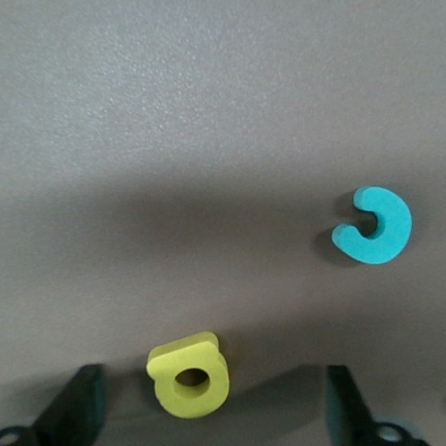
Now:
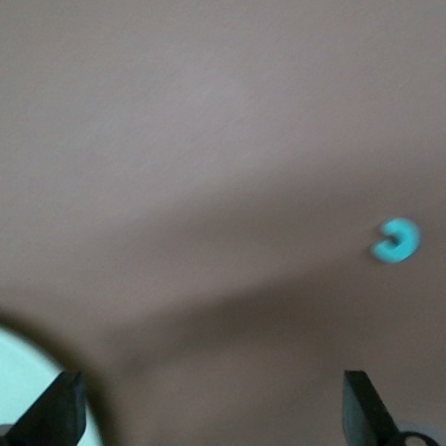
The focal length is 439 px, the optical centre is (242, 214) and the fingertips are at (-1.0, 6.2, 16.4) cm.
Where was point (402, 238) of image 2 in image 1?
[382, 223]
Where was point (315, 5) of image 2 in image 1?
out of view
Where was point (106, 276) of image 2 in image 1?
out of view
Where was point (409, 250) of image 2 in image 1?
[394, 246]
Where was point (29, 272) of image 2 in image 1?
out of view
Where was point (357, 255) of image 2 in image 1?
[309, 243]
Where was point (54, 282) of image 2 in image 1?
out of view
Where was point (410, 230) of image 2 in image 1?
[395, 212]
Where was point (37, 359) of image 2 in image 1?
out of view
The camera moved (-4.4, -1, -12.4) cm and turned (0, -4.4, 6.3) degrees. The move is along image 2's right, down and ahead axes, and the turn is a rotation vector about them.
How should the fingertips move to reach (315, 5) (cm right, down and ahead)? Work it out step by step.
In image 1: out of view, so can't triangulate
Depth ≈ 25.0 cm
Right of the camera ≈ 4.2 cm
Down from the camera ≈ -12.1 cm
From the fingertips = (right, down, depth) - fingertips = (4.2, -12.1, 25.0) - (-1.0, 6.2, 16.4) = (5.2, -18.3, 8.6) cm
Between the fingers? no
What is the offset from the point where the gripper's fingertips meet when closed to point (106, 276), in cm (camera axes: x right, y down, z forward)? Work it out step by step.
In image 1: out of view, so can't triangulate
Depth ≈ 26.6 cm
Right of the camera = (x - centre x) × depth / focal length = (106 - 242) × 26.6 / 439 = -8.2 cm
Down from the camera = (y - centre y) × depth / focal length = (276 - 214) × 26.6 / 439 = 3.8 cm
From the fingertips = (right, down, depth) - fingertips = (-8.2, 3.8, 26.6) - (-1.0, 6.2, 16.4) = (-7.2, -2.4, 10.2) cm
Between the fingers? no
